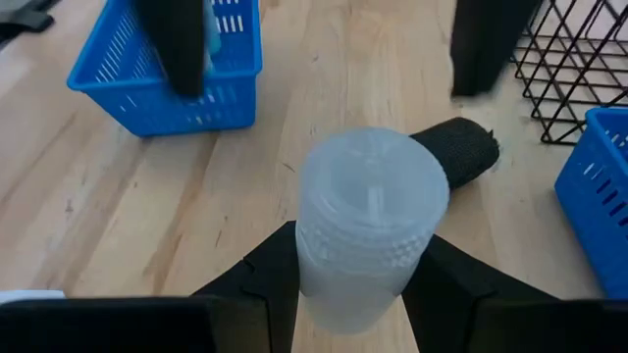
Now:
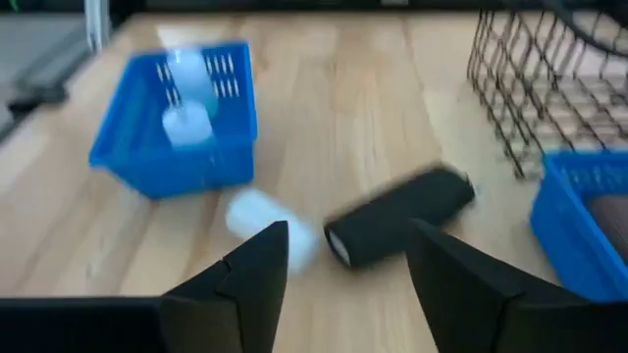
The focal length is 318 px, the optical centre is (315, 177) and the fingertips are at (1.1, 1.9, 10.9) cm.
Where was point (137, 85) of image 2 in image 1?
[126, 9]
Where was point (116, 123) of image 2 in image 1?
[99, 47]
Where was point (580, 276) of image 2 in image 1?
[611, 248]
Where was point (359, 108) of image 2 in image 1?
[375, 56]
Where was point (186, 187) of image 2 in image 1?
[179, 126]
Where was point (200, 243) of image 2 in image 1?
[194, 187]
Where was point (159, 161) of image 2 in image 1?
[146, 91]
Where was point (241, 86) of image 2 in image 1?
[246, 17]
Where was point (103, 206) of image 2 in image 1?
[88, 140]
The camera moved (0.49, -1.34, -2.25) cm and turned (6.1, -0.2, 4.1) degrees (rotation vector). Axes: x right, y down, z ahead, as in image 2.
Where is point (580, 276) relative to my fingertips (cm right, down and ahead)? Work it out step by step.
Match in image 1: (611, 248)
Lens distortion: small
Without the rotation = (611, 248) rotated by (-6.1, 0.2, -4.1) degrees = (627, 262)
Shift in x = 627 − 580 = 47 px
Pixels from centre = 627 − 315 = 312 px
Depth = (focal length × move right − pixels from centre × move ahead) / shift = (318 × 0.49 − 312 × (-2.25)) / 47 = (155.82 − (-702)) / 47 = 857.82 / 47 = 18.3 cm
Right of the camera ≈ 15.5 cm
Down from the camera ≈ 5.8 cm
Offset = (right, down, depth) − fingertips = (15.5, 5.8, 18.3) − (1.1, 1.9, 10.9) = (14.4, 3.9, 7.4) cm
Between the fingers? no
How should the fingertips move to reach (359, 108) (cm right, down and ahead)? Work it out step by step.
Match in image 1: (375, 56)
Lens distortion: small
Without the rotation = (375, 56) rotated by (-6.1, 0.2, -4.1) degrees = (367, 89)
Shift in y = 89 − 108 = -19 px
Pixels from centre = 89 − 177 = -88 px
Depth = (focal length × move down − pixels from centre × move ahead) / shift = (318 × (-1.34) − (-88) × (-2.25)) / (-19) = (-426.12 − 198) / (-19) = -624.12 / (-19) = 32.8 cm
Right of the camera = (x − centre x) × depth / focal length = (359 − 315) × 32.8 / 318 = 4.5 cm
Down from the camera = (y − centre y) × depth / focal length = (108 − 177) × 32.8 / 318 = -7.1 cm
Offset = (right, down, depth) − fingertips = (4.5, -7.1, 32.8) − (1.1, 1.9, 10.9) = (3.4, -9.0, 21.9) cm
Between the fingers? no
